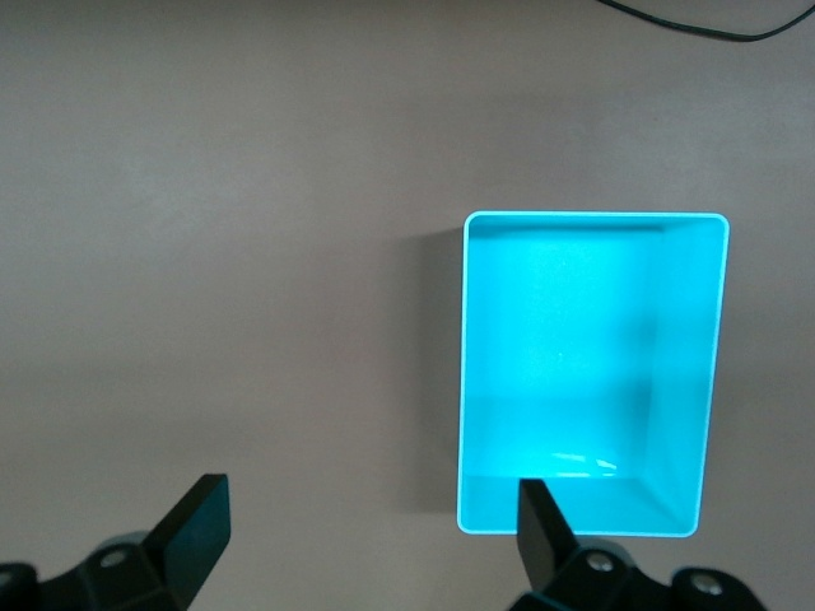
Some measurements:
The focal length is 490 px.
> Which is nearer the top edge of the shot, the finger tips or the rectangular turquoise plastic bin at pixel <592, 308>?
The rectangular turquoise plastic bin at pixel <592, 308>.
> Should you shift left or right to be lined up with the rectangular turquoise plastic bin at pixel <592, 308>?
Right.
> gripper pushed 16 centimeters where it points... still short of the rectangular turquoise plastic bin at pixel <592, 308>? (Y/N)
Y.
